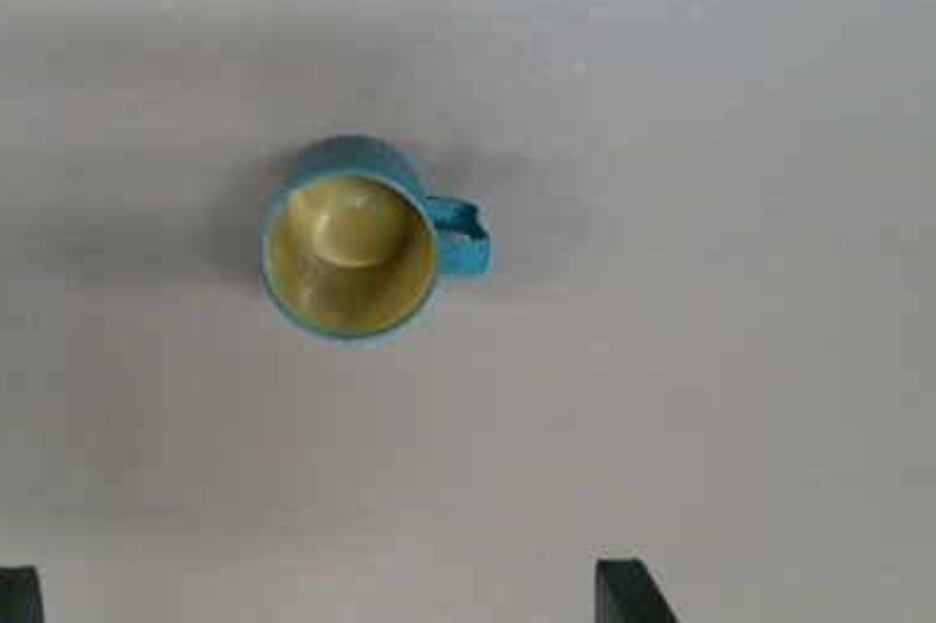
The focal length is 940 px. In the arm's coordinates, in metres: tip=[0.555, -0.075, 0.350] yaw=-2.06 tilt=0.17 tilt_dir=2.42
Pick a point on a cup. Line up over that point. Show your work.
Cup: at (357, 248)
Where the gripper would land: (379, 167)
Gap right in the picture ≈ -0.012 m
Gap up in the picture ≈ -0.043 m
Picture right, in the arm's axes = (cos(yaw), sin(yaw)) = (cos(-2.06), sin(-2.06)) = (-0.470, -0.883)
Picture up, in the arm's axes = (-sin(yaw), cos(yaw)) = (0.883, -0.470)
Move = gap right × picture right + gap up × picture up = -0.012 × (-0.470, -0.883) + (-0.043) × (0.883, -0.470) = (-0.032, 0.031) m
New position = tip + move = (0.555, -0.075) + (-0.032, 0.031) = (0.523, -0.044) m
Length of the move = √((-0.032)² + 0.031²) = 0.045 m
Already lined up (within 0.02 m)? 0.045 ≥ 0.02, so no
